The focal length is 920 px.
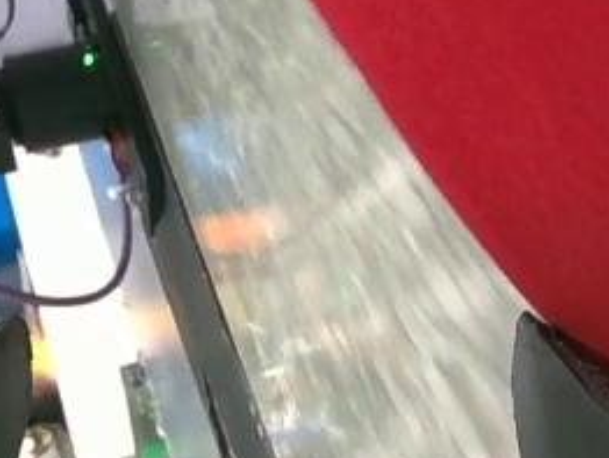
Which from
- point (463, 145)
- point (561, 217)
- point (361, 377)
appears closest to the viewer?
point (561, 217)

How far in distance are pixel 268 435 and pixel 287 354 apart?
9.0 cm

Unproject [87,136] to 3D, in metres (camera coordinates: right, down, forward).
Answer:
(-0.132, -0.057, 0.557)

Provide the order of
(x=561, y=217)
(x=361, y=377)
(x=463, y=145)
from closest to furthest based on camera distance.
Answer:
(x=561, y=217) < (x=463, y=145) < (x=361, y=377)

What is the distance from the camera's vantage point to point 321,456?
1.032 feet

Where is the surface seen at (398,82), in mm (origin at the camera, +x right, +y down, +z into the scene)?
(18, -27, 172)

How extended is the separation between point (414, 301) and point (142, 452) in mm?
1041

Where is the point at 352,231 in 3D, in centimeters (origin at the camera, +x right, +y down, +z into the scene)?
(1.2, 0.1, 22.9)

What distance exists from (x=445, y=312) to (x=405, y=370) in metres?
0.035

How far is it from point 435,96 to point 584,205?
0.138ft

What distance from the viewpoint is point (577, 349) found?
0.423ft

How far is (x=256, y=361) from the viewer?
38.6 centimetres

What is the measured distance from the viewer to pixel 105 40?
54.7cm

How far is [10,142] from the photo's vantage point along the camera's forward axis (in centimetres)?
52.4

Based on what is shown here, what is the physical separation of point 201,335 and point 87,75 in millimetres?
172

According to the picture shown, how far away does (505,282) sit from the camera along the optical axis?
0.157m

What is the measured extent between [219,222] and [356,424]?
0.147 m

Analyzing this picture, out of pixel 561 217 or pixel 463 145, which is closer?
pixel 561 217

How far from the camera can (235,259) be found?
0.377 m

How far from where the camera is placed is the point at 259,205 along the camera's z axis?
12.30 inches

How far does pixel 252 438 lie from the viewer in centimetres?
43.6
